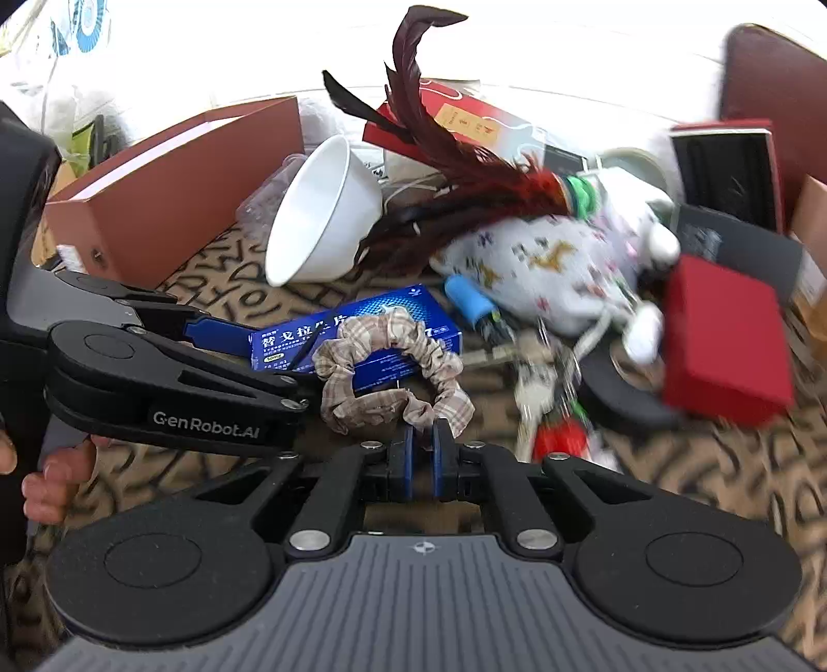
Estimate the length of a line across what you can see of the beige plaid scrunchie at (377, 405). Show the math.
Actual span ≈ 6.0 cm
Opposite edges: (324, 386), (462, 365)
Span in pixels = √((462 - 324)² + (386 - 365)²) = 140 px
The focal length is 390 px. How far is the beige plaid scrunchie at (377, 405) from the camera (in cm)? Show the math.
Depth = focal length · actual span / span in pixels = 390 · 6.0 / 140 = 16.7 cm
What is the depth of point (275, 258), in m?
0.280
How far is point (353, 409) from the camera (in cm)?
15.4
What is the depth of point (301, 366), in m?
0.174
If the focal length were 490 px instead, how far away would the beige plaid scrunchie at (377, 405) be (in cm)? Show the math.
Depth = focal length · actual span / span in pixels = 490 · 6.0 / 140 = 21.0 cm
